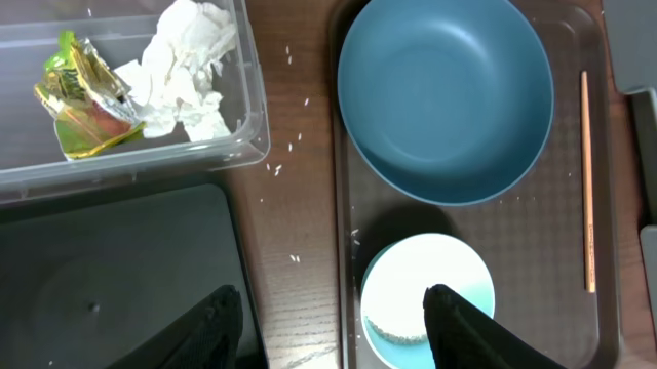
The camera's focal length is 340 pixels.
Q1. Which way, right or left, must a person slide the chopstick at pixel column 587, row 160 in this image to put it in line with the gripper?
A1. Left.

Q2. To place the snack wrapper at pixel column 80, row 92 at the brown serving tray at pixel column 520, row 229, would a person move it down or up in the picture?
A2. Down.

Q3. Which direction should the gripper move sideways to line up with the snack wrapper at pixel column 80, row 92?
A3. Left.

